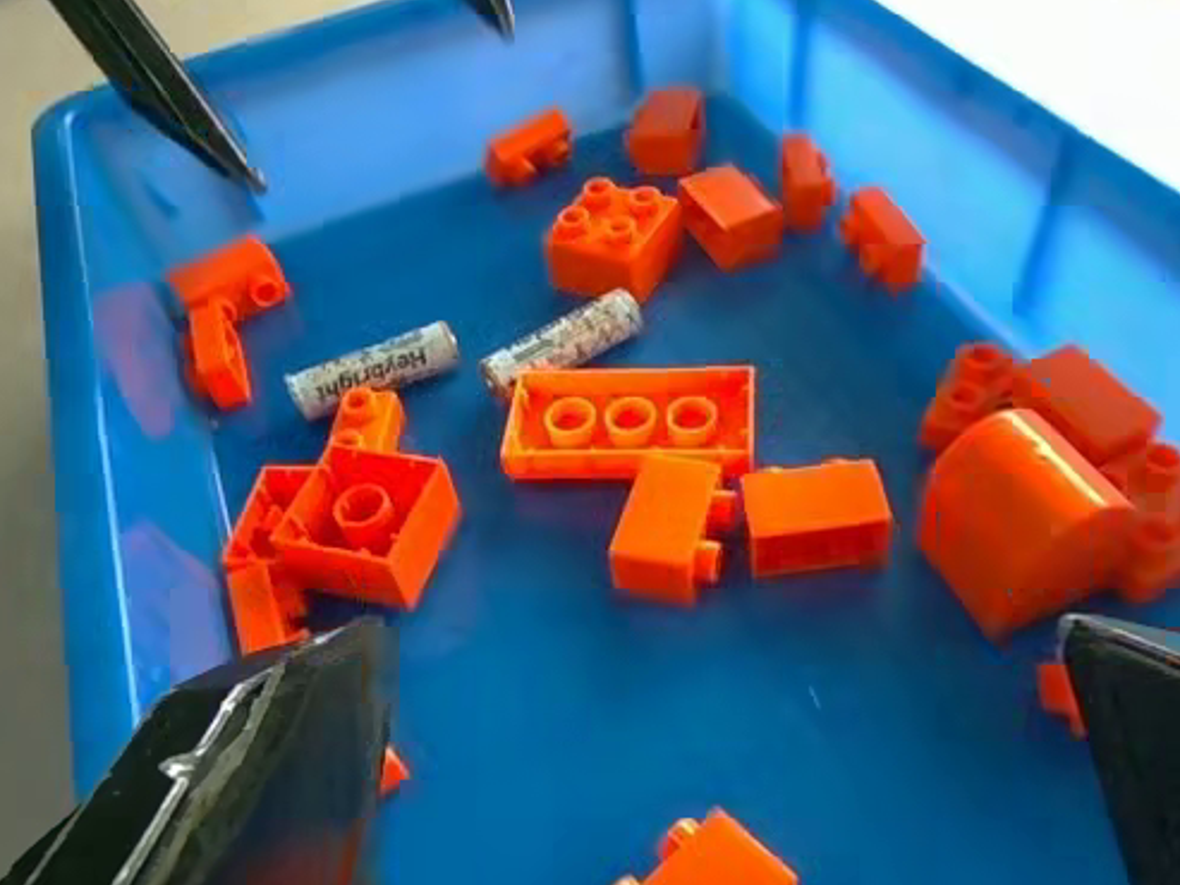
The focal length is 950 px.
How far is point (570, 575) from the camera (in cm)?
21.9
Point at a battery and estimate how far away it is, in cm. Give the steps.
Location: (424, 352)
Edge pixels: (294, 400), (456, 340)
Span in the image = sqrt((456 - 294)**2 + (400 - 340)**2) = 173 px
Physical span ~ 4.6 cm
Distance from the camera = focal length * physical span / span in the image = 950 * 4.6 / 173 = 25.3 cm
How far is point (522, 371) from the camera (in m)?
0.25
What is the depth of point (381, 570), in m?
0.20
